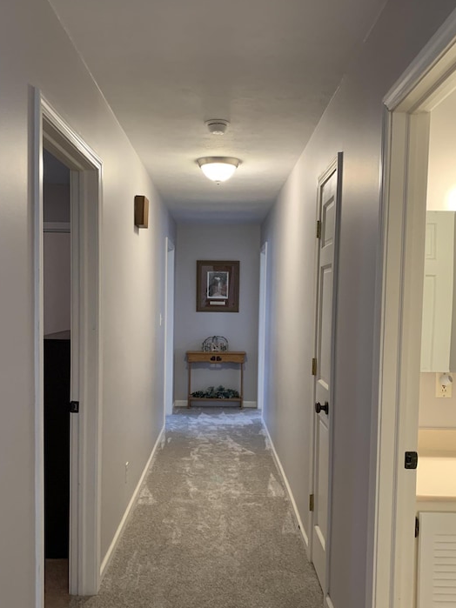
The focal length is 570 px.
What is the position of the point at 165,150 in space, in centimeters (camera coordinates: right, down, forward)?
(-39, -96, 363)

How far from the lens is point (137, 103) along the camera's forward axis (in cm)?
276

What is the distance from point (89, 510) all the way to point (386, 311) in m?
1.69

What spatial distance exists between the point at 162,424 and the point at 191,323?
195 centimetres

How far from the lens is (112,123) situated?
2911 mm

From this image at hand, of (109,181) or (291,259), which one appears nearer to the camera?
(109,181)

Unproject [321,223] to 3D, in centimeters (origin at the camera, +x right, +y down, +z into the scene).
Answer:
(49, -42, 303)

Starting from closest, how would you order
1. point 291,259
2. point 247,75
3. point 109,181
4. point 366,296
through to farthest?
point 366,296, point 247,75, point 109,181, point 291,259

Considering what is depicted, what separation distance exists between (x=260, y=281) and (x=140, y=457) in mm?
3584

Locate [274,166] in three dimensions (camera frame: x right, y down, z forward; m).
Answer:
(0.32, -0.95, 4.03)

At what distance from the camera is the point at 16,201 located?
158 cm

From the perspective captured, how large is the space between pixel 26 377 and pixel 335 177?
65.6 inches

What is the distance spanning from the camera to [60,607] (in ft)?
8.22

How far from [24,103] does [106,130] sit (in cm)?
117

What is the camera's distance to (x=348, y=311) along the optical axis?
2278mm

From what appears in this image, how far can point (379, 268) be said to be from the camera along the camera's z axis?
1.80 m

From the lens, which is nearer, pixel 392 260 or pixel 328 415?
pixel 392 260

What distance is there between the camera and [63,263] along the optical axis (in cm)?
403

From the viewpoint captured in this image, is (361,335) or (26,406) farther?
(361,335)

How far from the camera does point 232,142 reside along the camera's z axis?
11.3 feet

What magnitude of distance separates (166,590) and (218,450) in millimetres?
2554

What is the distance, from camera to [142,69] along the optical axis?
236 centimetres

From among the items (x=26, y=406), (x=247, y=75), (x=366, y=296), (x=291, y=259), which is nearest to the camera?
(x=26, y=406)
